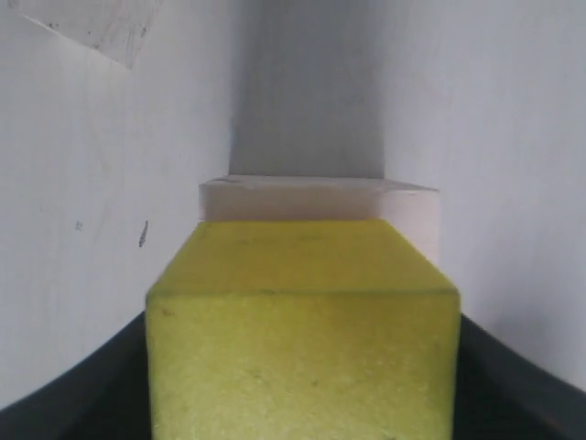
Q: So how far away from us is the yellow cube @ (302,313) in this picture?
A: 8.2 cm
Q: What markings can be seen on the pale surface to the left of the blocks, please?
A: Small dark scuffs or specks
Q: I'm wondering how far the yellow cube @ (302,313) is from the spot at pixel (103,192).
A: 17.7 cm
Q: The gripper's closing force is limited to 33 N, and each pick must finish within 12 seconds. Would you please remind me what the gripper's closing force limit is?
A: The gripper's closing force is limited to 33 N.
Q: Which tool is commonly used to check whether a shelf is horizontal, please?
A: A spirit level
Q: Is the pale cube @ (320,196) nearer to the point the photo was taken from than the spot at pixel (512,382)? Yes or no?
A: No
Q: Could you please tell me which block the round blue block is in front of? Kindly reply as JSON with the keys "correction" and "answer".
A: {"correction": "There is no round blue block; the block in front is yellow with flat faces.", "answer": "It is in front of a pale block."}
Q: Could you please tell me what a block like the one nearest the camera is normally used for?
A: A block like this is normally used for stacking, building or sorting.
